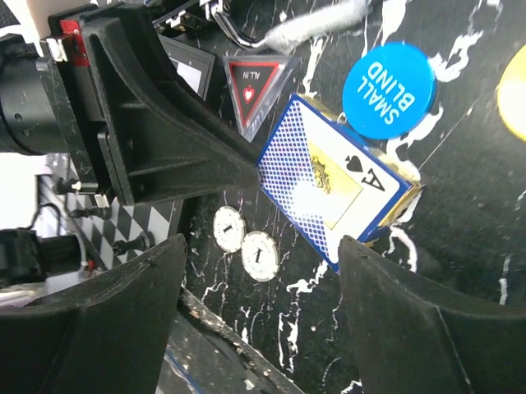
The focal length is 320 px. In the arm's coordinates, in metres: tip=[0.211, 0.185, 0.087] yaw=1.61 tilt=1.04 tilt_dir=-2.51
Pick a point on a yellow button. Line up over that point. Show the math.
Yellow button: pixel (512, 86)
Spot straight below the gripper: (324, 230)
Error right in the image ≈ 0.084 m
Error up in the image ≈ 0.070 m
Image right, in the arm's axes = (cos(yaw), sin(yaw)) = (cos(1.61), sin(1.61)) = (-0.039, 0.999)
Image up, in the arm's axes = (-sin(yaw), cos(yaw)) = (-0.999, -0.039)
Move = error right * image right + error up * image up = 0.084 * (-0.039, 0.999) + 0.070 * (-0.999, -0.039) = (-0.073, 0.081) m
Goal = tip + move = (0.211, 0.185) + (-0.073, 0.081) = (0.138, 0.266) m
Distance to move = sqrt((-0.073)^2 + 0.081^2) = 0.109 m
Lined up before the move (within 0.02 m)? 0.109 >= 0.02, so no
